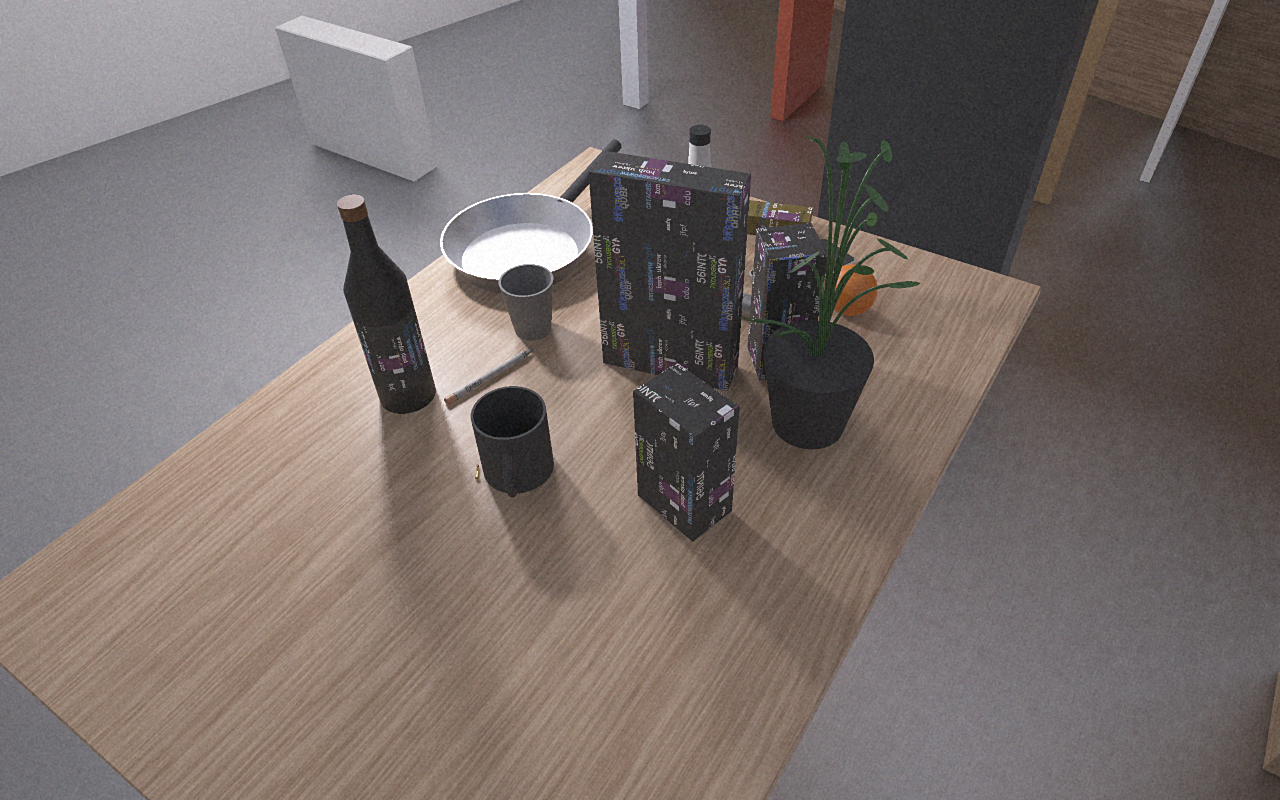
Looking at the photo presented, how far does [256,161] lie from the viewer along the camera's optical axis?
343.2cm

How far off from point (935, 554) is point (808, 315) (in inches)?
44.37

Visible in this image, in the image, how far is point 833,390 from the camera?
39.63 inches

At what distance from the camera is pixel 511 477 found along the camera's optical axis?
3.261ft

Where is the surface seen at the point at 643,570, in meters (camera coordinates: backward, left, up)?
(-0.979, -0.004, -0.191)

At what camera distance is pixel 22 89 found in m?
3.309

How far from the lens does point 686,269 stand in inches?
41.86

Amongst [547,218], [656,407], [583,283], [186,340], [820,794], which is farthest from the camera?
[186,340]

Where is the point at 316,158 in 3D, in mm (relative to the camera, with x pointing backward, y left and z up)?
(-3435, 1269, 947)

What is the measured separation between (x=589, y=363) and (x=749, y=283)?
29.7 centimetres

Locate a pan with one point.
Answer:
[520, 233]

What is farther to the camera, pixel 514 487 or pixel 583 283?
pixel 583 283

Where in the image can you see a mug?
(517, 453)

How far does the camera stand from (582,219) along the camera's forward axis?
142.0cm

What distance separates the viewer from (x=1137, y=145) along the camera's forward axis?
10.923 feet

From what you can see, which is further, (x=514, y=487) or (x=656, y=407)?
(x=514, y=487)

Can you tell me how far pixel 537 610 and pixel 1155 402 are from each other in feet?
6.807

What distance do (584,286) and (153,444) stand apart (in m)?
1.607

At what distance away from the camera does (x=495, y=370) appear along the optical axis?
1207 mm
